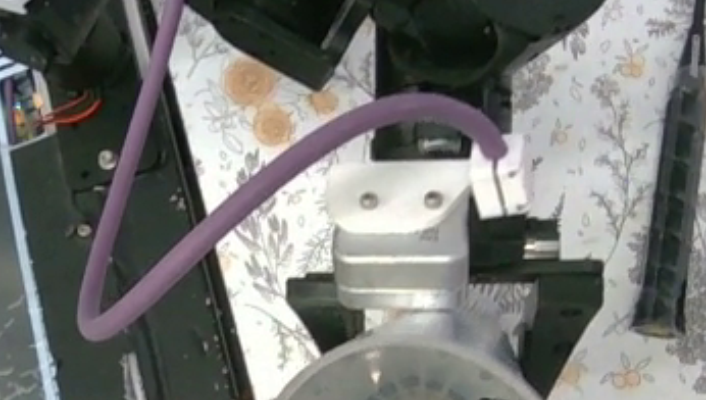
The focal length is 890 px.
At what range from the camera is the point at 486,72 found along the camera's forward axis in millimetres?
331

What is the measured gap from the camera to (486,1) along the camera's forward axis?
30.1 centimetres

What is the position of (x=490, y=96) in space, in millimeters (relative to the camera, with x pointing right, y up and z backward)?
(49, 37, -341)

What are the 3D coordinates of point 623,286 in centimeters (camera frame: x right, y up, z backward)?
(16.8, -5.6, -58.2)

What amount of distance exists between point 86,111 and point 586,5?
0.423 metres

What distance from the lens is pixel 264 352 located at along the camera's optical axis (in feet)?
1.918

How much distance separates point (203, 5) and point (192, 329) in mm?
276

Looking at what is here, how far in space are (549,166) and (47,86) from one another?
14.33 inches

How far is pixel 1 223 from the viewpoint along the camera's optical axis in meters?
0.627

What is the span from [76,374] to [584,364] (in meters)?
0.335

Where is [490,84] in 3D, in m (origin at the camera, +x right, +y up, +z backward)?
(0.048, 0.041, -0.337)

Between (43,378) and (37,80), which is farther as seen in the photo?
(37,80)

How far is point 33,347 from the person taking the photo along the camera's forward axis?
59.4 cm

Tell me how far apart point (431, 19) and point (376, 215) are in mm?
89

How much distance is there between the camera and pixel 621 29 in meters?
0.638

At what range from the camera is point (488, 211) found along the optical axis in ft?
0.902

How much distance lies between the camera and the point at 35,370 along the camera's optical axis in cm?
58.9

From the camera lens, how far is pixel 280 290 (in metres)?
0.596

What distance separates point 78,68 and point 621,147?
36.8cm

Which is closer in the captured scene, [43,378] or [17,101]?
[43,378]
